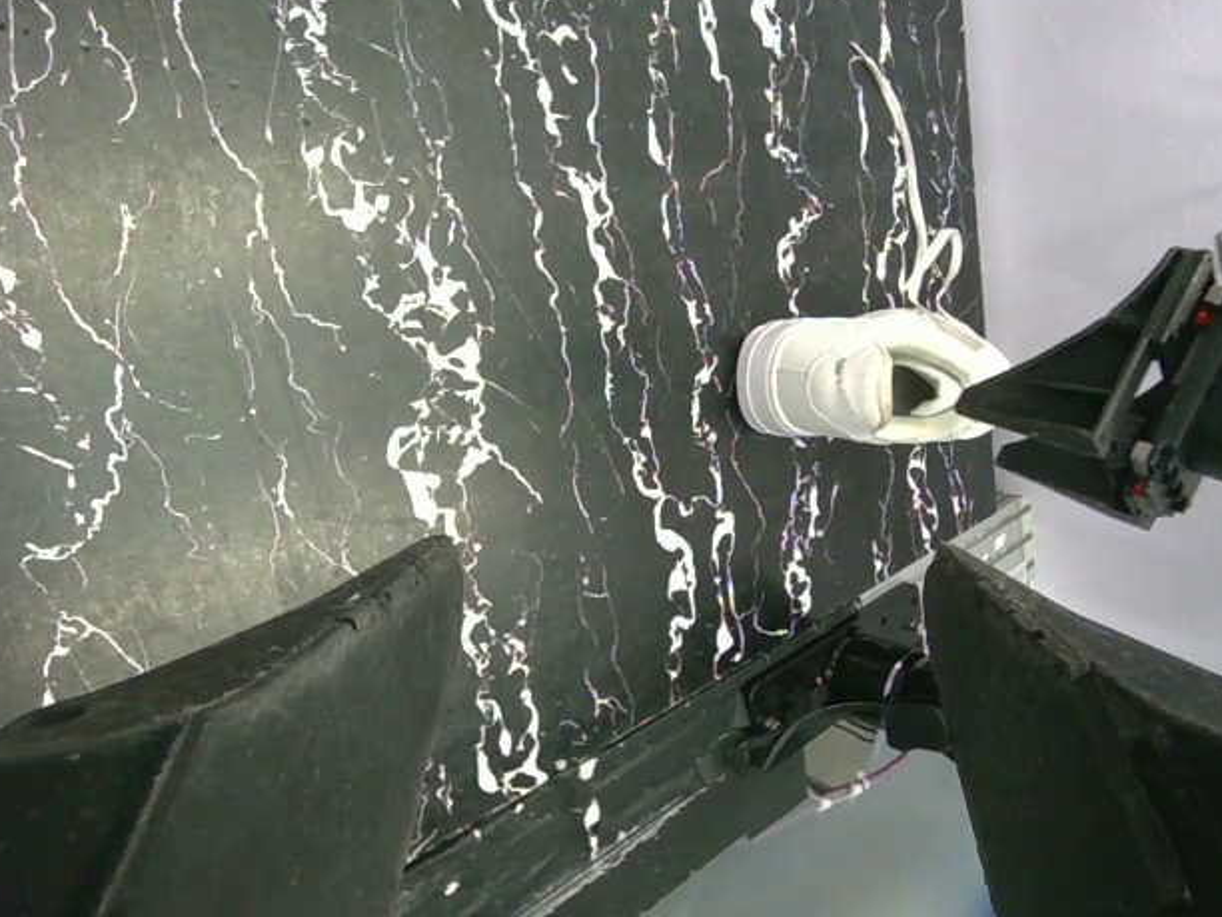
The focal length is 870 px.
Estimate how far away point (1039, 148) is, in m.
0.715
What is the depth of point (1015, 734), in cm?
10.6
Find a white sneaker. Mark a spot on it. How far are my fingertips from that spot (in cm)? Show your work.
Where the fingertips would meet: pixel (689, 549), depth ≈ 14.9 cm
White sneaker: pixel (857, 378), depth ≈ 48.8 cm
Ahead = object depth − fingertip depth = 48.8 − 14.9 = 33.9 cm
Right of the fingertips ≈ 8.9 cm
Down from the fingertips ≈ -5.6 cm
Straight-line distance = √(ahead² + right² + down²) = √(33.9² + 8.9² + (-5.6)²) = 35.5 cm
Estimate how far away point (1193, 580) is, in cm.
73.5
